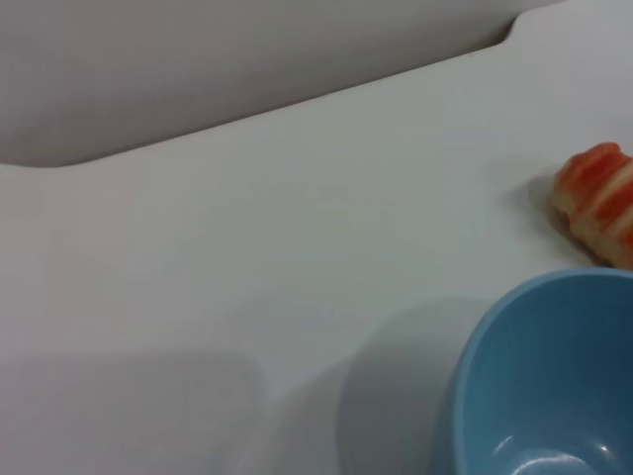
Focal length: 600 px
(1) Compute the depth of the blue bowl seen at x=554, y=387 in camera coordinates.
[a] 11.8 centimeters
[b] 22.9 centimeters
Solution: [b]
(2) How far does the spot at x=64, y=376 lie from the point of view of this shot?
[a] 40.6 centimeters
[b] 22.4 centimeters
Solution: [b]
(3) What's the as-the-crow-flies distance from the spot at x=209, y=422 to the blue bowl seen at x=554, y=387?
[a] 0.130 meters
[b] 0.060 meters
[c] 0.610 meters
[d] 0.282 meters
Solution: [a]
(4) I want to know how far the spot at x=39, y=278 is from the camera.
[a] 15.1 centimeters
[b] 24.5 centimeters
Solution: [b]
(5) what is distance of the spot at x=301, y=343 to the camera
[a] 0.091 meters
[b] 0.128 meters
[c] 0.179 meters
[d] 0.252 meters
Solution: [d]
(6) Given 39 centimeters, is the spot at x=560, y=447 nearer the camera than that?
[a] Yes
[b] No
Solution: [a]
